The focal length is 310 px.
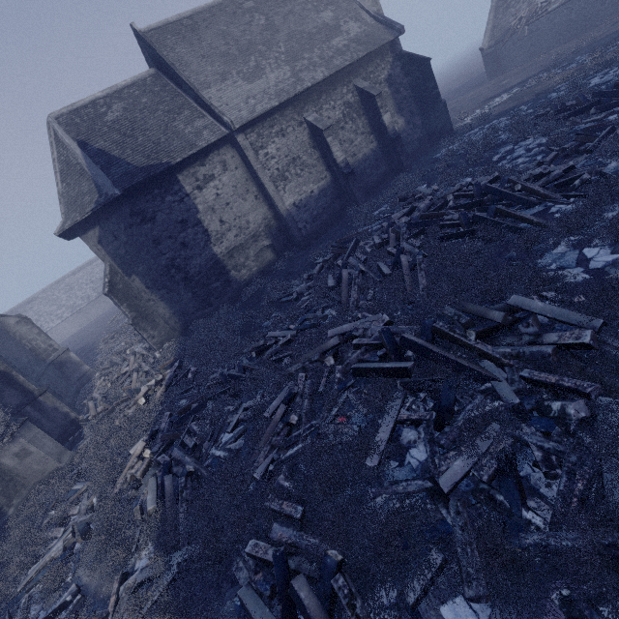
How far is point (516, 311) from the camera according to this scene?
5871 millimetres

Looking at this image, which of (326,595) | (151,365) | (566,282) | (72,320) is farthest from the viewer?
(72,320)

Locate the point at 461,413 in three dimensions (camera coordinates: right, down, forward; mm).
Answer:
(2342, 1598, 4758)

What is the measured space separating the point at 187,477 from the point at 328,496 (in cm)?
353

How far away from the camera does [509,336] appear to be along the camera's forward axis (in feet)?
17.3

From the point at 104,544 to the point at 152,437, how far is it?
2.63m

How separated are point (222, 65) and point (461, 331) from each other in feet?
59.7

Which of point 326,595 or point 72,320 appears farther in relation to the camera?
point 72,320

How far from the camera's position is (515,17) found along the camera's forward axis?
29.0m

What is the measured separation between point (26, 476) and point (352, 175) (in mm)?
19246

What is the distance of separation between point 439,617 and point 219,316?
46.5ft

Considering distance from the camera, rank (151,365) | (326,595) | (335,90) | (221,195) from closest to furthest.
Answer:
(326,595)
(151,365)
(221,195)
(335,90)

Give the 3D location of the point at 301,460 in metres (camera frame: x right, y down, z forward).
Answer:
(-0.16, 2.86, 5.84)

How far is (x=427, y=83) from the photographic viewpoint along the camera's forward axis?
65.7 feet

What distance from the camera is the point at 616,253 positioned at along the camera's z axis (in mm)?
5875

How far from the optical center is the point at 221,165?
15.7m

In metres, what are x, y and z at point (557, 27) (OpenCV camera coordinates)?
(21.81, -24.78, 27.20)

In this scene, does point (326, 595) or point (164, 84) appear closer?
point (326, 595)

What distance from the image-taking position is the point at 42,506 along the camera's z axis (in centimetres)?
917

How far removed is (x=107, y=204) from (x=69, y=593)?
13.6 m

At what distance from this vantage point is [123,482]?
7926 millimetres

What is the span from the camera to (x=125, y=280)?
51.9 feet

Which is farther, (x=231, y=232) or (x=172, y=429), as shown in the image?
(x=231, y=232)
